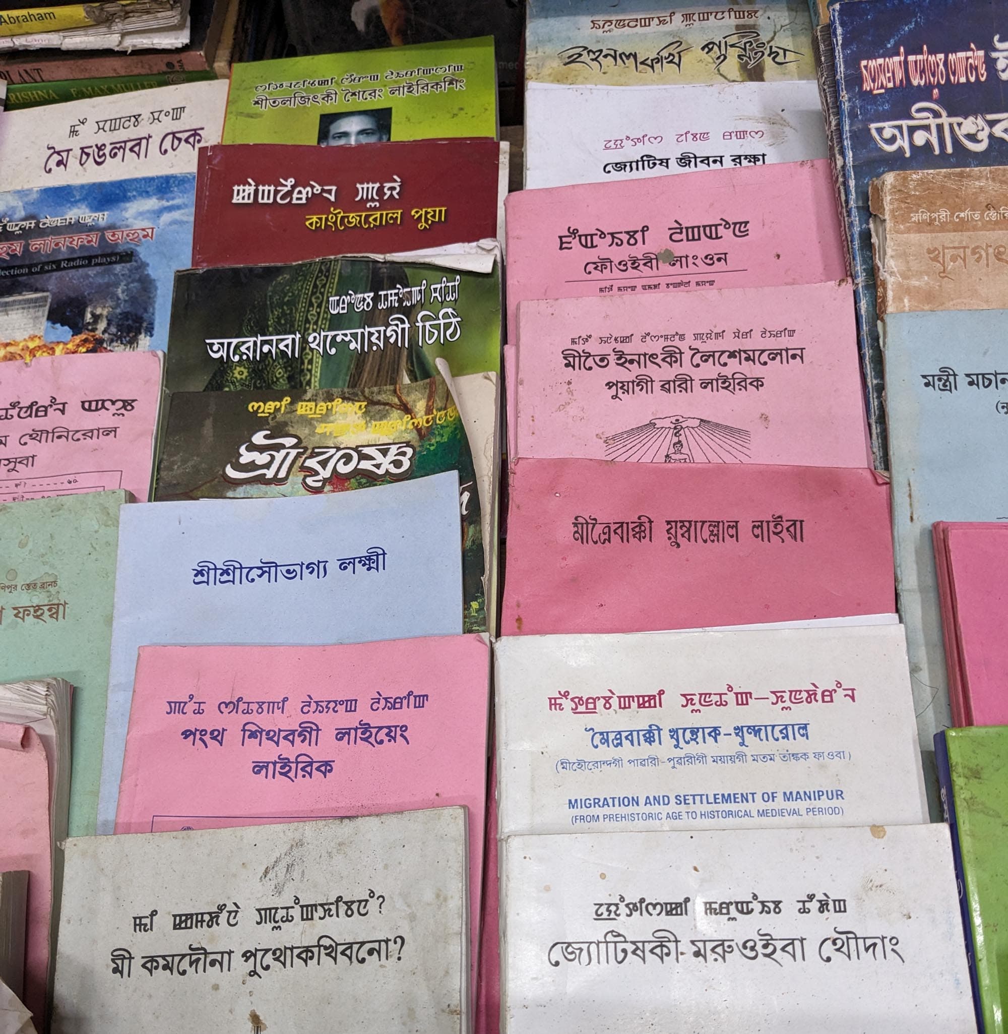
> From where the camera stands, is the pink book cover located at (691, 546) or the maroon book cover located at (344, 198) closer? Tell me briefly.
Closer: the pink book cover
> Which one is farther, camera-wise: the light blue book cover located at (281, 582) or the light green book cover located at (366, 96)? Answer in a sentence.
The light green book cover is farther.
